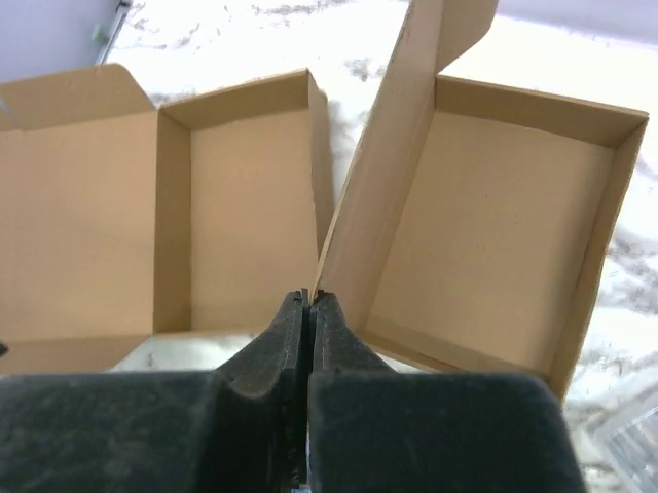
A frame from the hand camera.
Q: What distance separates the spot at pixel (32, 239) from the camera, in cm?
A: Approximately 45.4 centimeters.
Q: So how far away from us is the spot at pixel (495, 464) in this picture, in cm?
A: Approximately 3.0 centimeters.
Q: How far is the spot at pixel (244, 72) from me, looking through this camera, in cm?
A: Approximately 50.9 centimeters.
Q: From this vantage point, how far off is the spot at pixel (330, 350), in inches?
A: Approximately 3.5 inches.
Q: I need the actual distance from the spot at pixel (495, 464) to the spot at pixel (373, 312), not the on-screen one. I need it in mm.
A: Approximately 351 millimeters.
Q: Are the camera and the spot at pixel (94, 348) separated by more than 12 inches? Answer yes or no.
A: Yes.
